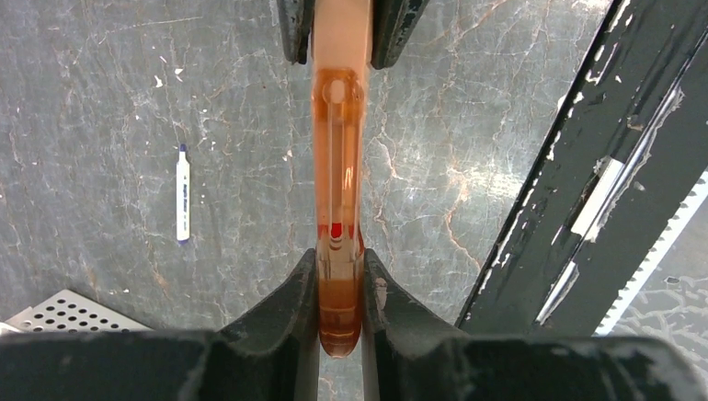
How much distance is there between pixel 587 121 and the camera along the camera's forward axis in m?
0.321

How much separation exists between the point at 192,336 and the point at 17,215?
590 mm

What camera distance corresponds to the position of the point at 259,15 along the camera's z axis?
0.337 meters

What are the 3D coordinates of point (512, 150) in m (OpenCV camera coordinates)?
(0.134, -0.042, 0.339)

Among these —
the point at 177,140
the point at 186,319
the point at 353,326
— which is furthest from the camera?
the point at 186,319

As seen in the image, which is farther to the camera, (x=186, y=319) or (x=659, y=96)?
(x=186, y=319)

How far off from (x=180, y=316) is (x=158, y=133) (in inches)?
8.96

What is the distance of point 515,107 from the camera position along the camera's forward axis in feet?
1.071

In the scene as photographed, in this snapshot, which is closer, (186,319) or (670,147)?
(670,147)

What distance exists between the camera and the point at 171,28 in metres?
0.354

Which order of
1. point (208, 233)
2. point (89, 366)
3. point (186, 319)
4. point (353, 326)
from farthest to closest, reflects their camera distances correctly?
point (186, 319), point (208, 233), point (353, 326), point (89, 366)

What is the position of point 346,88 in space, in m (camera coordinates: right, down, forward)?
(-0.002, -0.022, 0.078)

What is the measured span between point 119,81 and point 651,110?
0.467m

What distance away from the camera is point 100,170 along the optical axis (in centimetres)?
42.5

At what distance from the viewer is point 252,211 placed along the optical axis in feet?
1.338

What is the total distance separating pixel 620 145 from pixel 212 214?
1.252ft

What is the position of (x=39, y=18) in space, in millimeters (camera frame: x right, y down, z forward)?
(-303, -174, 374)

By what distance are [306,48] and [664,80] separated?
32.9cm

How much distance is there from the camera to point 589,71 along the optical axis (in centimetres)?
30.8

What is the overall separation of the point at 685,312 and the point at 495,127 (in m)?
0.243

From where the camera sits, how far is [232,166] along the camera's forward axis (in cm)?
39.4

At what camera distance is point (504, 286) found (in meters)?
0.385

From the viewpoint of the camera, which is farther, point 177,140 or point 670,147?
point 177,140
